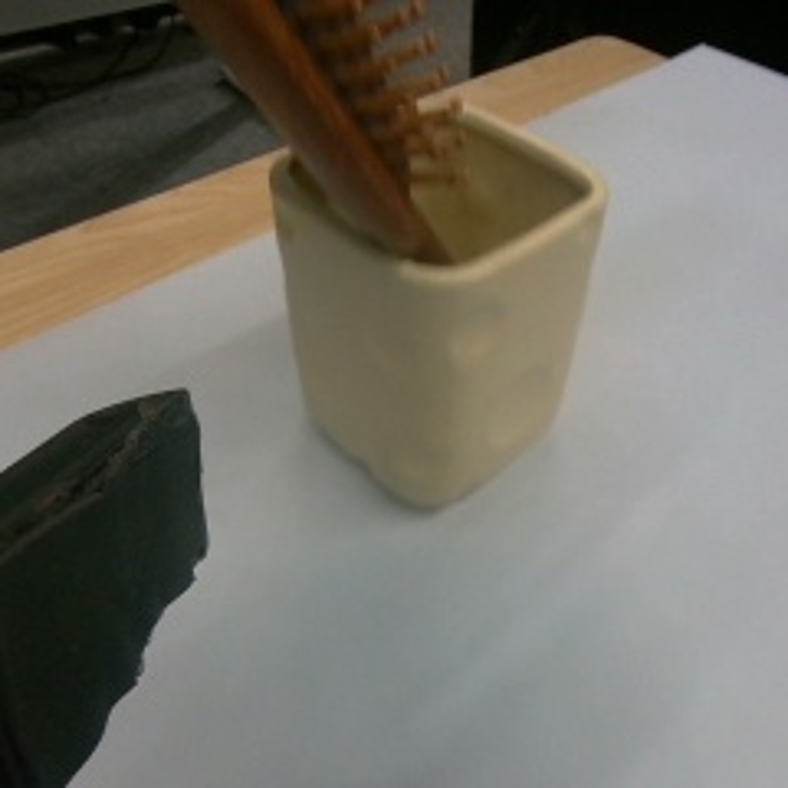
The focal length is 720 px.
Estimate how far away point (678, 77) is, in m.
0.538
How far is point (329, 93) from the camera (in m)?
0.147
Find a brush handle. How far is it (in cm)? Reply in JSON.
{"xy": [284, 64], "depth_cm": 13.7}
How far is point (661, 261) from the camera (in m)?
0.380
